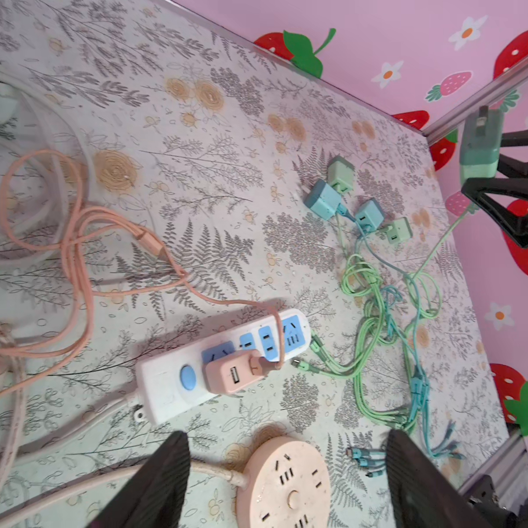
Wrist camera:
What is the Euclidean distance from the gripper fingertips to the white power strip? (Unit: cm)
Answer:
19.7 centimeters.
